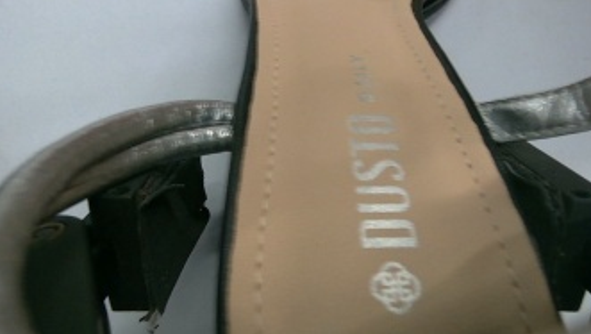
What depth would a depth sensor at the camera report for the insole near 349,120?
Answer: Estimated at 3.2 in.
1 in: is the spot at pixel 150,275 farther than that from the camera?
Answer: Yes.
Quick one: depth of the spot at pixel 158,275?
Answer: Maybe 3.1 in.
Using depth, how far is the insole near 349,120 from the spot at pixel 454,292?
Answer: ~1.5 in
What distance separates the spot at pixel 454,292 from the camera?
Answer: The depth is 2.2 in.
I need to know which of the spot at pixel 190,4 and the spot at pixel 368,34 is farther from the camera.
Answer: I'd go with the spot at pixel 190,4.
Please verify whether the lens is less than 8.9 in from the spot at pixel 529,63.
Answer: Yes.
